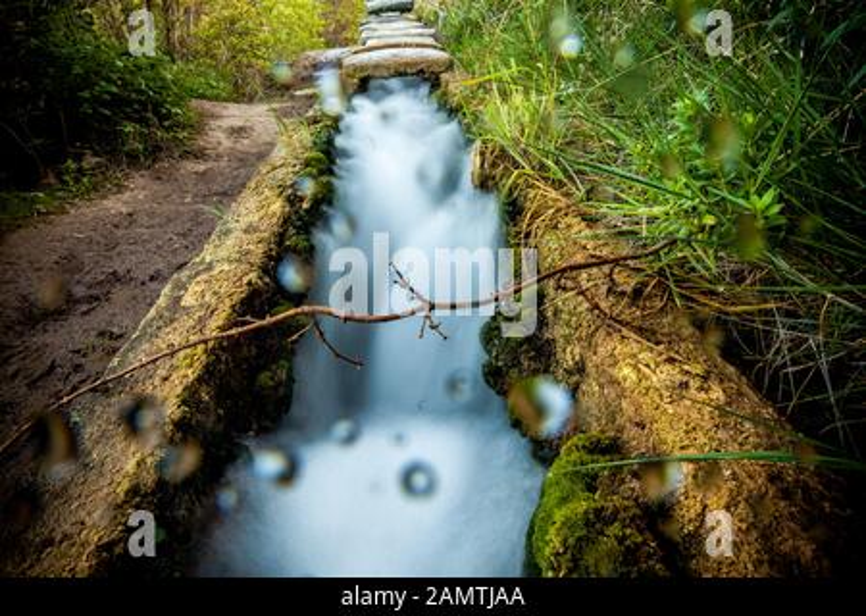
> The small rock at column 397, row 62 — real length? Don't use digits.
fifty-eight centimetres
